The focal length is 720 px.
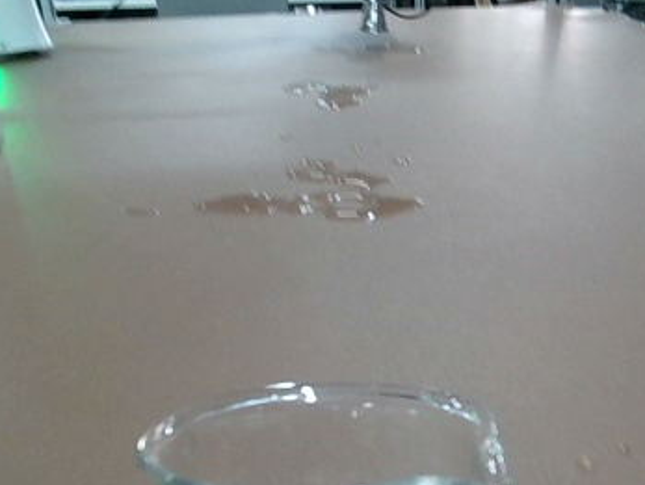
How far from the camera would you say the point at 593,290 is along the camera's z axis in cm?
28.7

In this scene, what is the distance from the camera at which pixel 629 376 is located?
0.228 meters

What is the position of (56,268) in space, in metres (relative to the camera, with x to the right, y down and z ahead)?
(-0.122, 0.013, 0.349)

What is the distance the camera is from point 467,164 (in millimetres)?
470

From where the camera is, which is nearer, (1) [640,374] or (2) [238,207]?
(1) [640,374]

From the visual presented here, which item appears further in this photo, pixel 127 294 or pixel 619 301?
pixel 127 294

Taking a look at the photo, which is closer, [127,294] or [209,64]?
[127,294]

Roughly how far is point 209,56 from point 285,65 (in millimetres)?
156

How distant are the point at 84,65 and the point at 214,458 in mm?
891

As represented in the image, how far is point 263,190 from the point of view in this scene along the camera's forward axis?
1.450 ft

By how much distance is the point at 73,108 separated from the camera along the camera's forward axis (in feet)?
2.346

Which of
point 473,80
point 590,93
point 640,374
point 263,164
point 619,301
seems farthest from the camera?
point 473,80

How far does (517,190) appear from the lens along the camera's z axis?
415 mm

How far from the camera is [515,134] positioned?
539 mm

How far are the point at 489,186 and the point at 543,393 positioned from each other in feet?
0.710

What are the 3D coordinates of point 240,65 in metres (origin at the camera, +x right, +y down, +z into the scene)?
(-0.101, -0.223, 0.941)

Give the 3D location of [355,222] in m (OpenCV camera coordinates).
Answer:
(0.018, -0.011, 0.380)

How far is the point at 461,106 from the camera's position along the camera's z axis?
644mm

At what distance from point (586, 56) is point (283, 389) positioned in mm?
797

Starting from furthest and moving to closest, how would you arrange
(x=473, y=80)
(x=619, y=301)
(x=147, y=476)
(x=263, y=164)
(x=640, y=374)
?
(x=473, y=80)
(x=263, y=164)
(x=619, y=301)
(x=640, y=374)
(x=147, y=476)

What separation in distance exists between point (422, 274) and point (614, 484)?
0.146m

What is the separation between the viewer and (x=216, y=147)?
54.7 centimetres

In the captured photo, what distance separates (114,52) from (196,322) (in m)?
0.913
